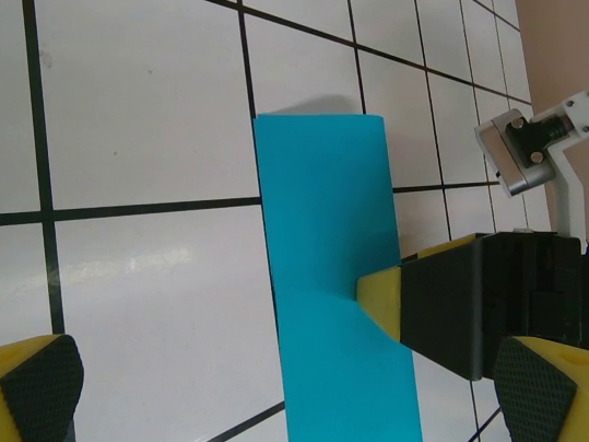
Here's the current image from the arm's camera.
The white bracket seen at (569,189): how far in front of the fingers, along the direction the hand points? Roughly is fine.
0.12 m
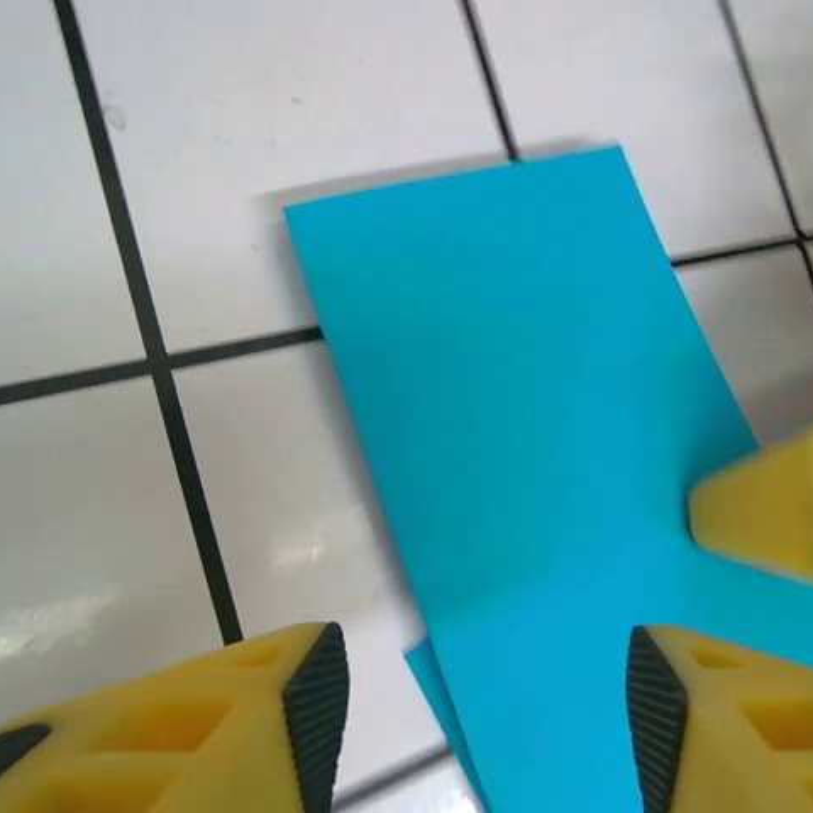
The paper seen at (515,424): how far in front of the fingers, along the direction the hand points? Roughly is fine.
0.08 m
